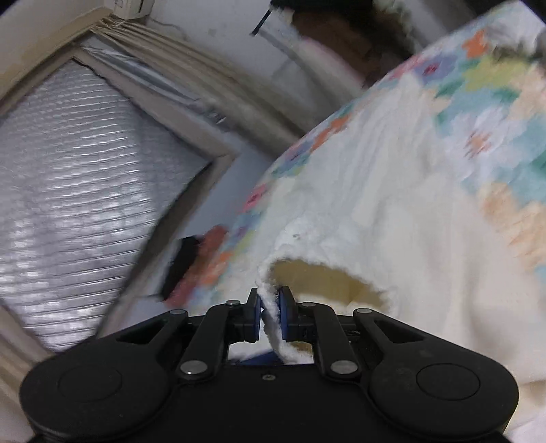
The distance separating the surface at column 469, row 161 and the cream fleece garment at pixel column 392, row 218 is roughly 12.0 centimetres.
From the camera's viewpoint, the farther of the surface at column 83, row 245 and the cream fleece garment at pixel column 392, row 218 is the surface at column 83, row 245.
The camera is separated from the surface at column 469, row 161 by 21.2 centimetres.
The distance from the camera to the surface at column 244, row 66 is 139.6 centimetres.
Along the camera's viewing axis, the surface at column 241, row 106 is 130.6 centimetres out.
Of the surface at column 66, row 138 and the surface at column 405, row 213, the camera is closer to the surface at column 405, row 213.
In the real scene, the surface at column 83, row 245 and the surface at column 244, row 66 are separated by 144.3 centimetres, point to point.
